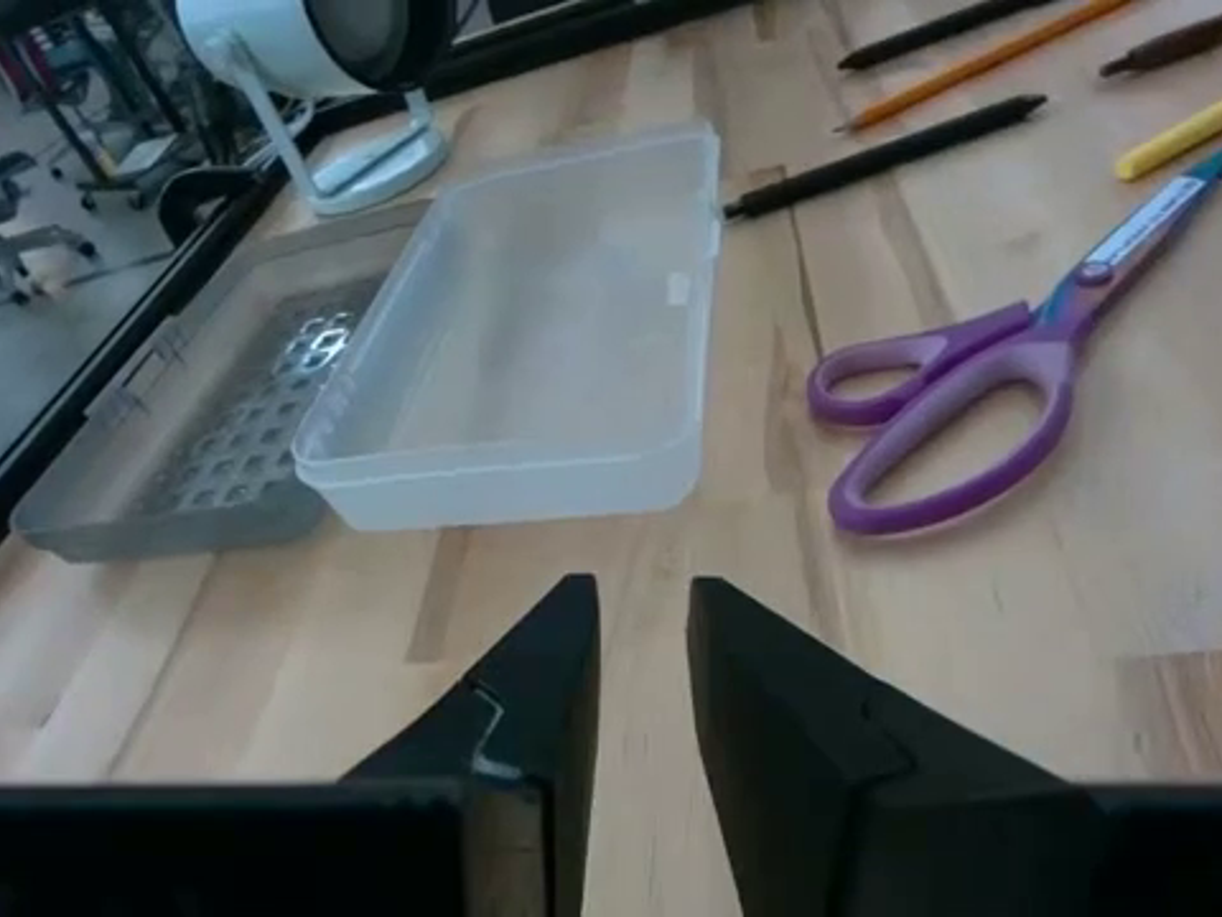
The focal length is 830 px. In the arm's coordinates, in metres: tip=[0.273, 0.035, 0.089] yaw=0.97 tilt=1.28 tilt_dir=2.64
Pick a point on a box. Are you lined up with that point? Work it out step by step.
Box: at (525, 332)
Where the gripper would land if it went straight down: below the picture
Offset right in the picture: about -0.055 m
Offset up in the picture: about 0.239 m
Picture right, in the arm's axes = (cos(yaw), sin(yaw)) = (cos(0.97), sin(0.97)) = (0.565, 0.825)
Picture up, in the arm's axes = (-sin(yaw), cos(yaw)) = (-0.825, 0.565)
Move = offset right * picture right + offset up * picture up = -0.055 * (0.565, 0.825) + 0.239 * (-0.825, 0.565) = (-0.228, 0.090) m
Goal = tip + move = (0.273, 0.035) + (-0.228, 0.090) = (0.045, 0.125) m
Distance to move = sqrt((-0.228)^2 + 0.090^2) = 0.245 m
Lined up (within 0.02 m)? 0.245 >= 0.02, so no
